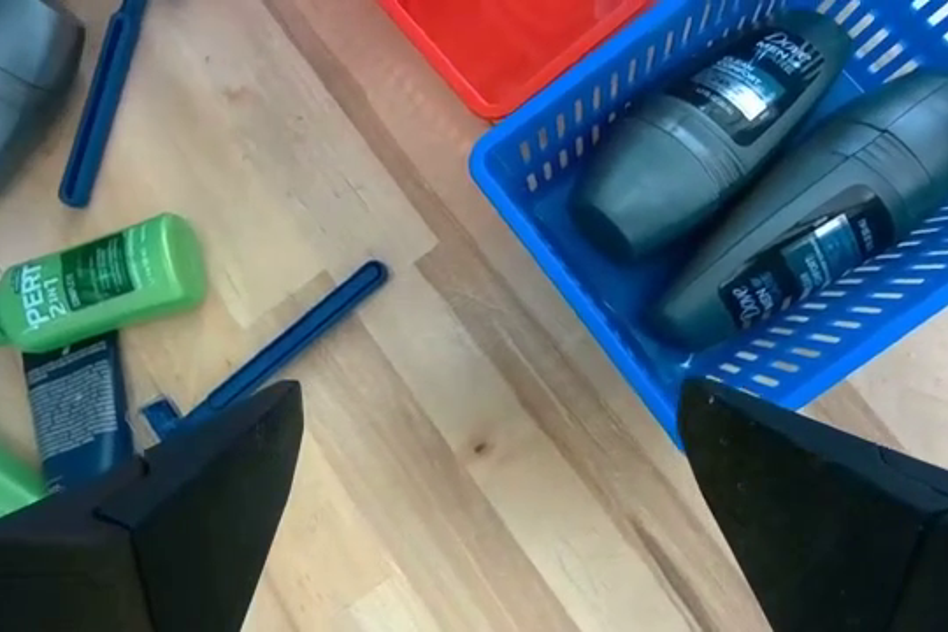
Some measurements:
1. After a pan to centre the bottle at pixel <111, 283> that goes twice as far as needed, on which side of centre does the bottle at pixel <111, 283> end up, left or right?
right
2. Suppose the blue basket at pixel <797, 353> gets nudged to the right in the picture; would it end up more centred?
no
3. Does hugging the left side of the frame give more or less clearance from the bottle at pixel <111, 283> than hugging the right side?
less
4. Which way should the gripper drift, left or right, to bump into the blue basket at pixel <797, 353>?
right
